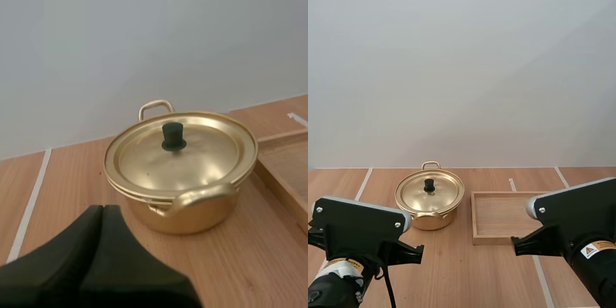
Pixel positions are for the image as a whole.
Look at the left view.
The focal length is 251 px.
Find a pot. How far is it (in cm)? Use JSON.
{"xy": [196, 215], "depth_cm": 23.6}
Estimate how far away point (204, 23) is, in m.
0.40
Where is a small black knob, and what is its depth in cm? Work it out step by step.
Location: (173, 136)
Edge pixels: (174, 122), (174, 151)
Size in pixels = 151 - 122 = 29 px
True size ≈ 3.1 cm
Depth = focal length · true size / size in pixels = 251 · 3.1 / 29 = 26.8 cm
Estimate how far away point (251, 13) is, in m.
0.40
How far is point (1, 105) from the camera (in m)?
0.44
